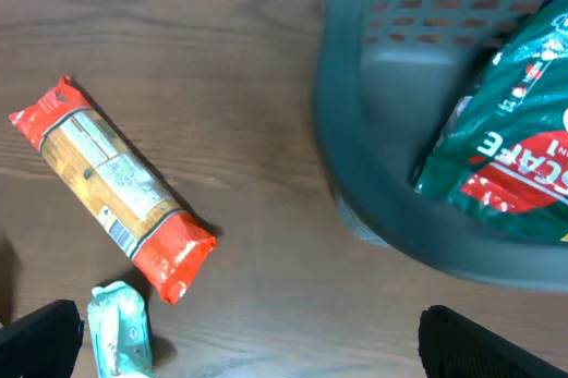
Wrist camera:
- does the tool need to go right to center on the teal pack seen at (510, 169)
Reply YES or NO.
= YES
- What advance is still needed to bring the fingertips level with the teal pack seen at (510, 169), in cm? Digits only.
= 22.6
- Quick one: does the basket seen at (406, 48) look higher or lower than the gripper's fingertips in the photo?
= higher
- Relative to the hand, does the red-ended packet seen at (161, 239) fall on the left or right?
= left
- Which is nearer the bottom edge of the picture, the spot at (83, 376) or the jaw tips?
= the spot at (83, 376)
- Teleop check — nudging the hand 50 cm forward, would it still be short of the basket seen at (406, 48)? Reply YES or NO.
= NO
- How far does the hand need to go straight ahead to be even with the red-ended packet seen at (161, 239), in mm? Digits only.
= 242
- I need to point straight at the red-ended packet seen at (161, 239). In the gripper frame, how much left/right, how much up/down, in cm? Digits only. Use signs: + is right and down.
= -9.1, 13.1
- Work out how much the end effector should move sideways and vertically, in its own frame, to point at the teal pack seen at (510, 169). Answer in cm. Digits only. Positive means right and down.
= 23.7, 4.6
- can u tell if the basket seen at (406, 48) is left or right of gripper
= right
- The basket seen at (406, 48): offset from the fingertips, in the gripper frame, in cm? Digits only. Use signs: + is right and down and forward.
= 18.0, -4.7, 36.8
